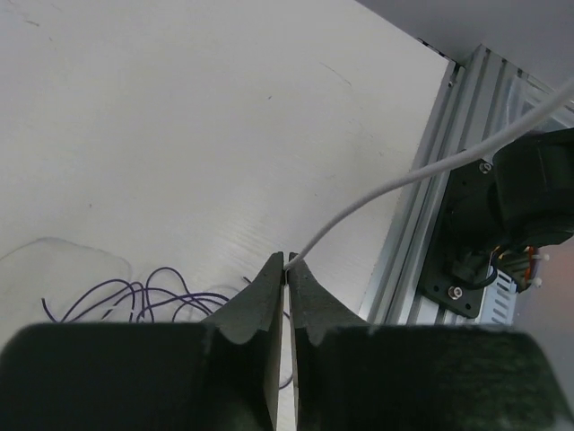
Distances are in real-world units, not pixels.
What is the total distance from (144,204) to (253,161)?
112mm

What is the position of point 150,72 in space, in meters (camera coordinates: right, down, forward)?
(-0.142, -0.152, 0.357)

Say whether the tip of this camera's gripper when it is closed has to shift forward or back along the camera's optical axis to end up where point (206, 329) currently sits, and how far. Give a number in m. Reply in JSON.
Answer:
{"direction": "back", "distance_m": 0.114}

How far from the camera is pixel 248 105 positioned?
37.7 cm

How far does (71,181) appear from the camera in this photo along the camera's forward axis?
30.1 centimetres

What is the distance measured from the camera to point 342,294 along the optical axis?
0.34 metres

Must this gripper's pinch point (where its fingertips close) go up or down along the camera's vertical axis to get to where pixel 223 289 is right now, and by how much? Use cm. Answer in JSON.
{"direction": "down", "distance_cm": 4.3}

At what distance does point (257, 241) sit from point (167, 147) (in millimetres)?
125

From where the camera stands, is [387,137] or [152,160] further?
[387,137]

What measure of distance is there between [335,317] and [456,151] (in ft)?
1.39

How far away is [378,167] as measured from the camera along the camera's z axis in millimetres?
399

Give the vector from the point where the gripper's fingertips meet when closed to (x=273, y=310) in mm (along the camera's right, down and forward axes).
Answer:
(-2, 5, -61)

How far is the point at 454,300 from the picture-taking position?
1.183 feet

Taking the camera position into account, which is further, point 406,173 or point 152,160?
point 406,173

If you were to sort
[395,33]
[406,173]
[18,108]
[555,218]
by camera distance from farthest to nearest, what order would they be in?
[395,33] → [406,173] → [18,108] → [555,218]

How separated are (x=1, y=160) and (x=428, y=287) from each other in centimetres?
40.6

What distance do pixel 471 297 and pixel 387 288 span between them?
94 millimetres

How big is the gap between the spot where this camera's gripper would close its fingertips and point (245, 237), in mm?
183

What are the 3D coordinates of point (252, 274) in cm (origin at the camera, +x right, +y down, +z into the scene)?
(-3.3, 4.8, 31.9)

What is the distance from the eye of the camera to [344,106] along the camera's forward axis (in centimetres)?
41.4

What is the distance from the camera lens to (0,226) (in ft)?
0.90

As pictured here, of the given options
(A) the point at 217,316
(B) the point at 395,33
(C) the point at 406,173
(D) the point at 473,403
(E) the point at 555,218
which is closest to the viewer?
(D) the point at 473,403

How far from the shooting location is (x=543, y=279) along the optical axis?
0.41 meters

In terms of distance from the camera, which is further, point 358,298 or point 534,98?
point 534,98

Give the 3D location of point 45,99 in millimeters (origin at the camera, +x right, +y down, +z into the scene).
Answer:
(-223, -111, 318)

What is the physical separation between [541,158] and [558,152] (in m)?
0.01

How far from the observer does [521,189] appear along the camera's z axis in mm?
286
